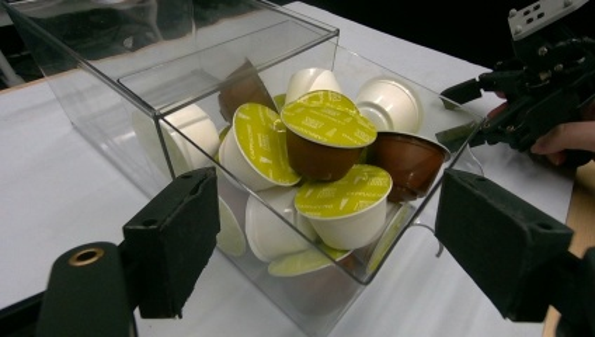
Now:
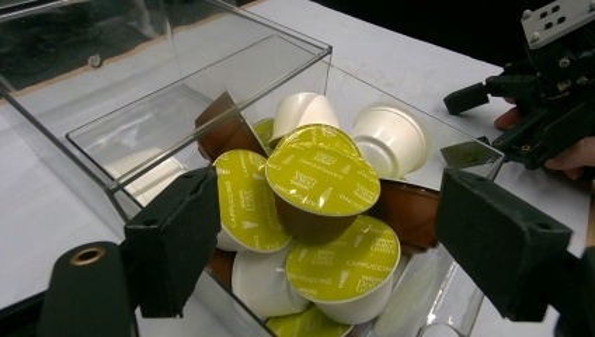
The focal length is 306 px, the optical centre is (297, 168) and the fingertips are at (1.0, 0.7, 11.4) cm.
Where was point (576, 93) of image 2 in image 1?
[555, 81]
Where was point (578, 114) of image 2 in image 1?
[557, 99]
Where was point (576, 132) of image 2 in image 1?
[555, 117]
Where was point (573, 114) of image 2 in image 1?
[552, 99]
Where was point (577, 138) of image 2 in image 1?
[557, 122]
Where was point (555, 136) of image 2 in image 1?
[536, 119]
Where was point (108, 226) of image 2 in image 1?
[133, 185]
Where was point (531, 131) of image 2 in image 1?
[515, 114]
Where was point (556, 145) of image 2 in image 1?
[537, 127]
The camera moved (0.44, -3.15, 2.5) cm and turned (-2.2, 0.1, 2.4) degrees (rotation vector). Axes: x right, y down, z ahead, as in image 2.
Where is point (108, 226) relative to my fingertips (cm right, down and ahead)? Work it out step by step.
In image 1: (133, 185)
Lens distortion: small
Corrected for the turn = (133, 185) rotated by (2.2, -0.1, -2.4) degrees = (133, 180)
Disparity in y = 180 - 226 = -46 px
Pixels from centre = 180 - 168 = 12 px
Depth = (focal length · move down - pixels from centre · move ahead) / disparity = (306 · (-3.15) - 12 · 2.5) / (-46) = (-963.9 - 30) / (-46) = -993.9 / (-46) = 21.6 cm
Right of the camera ≈ -13.5 cm
Down from the camera ≈ 4.1 cm
From the fingertips = (right, down, depth) - fingertips = (-13.5, 4.1, 21.6) - (1.0, 0.7, 11.4) = (-14.5, 3.4, 10.2) cm
Between the fingers? no
